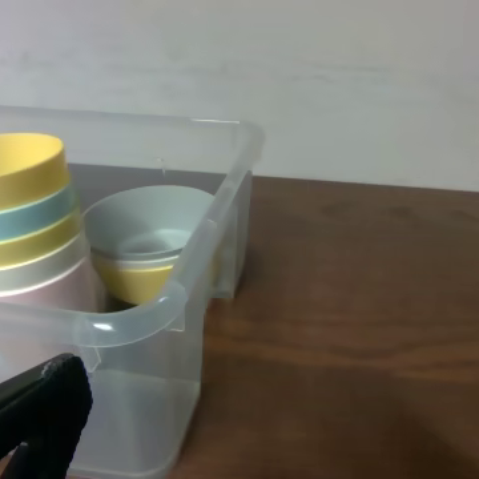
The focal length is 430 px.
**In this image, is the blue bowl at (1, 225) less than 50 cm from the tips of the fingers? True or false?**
True.

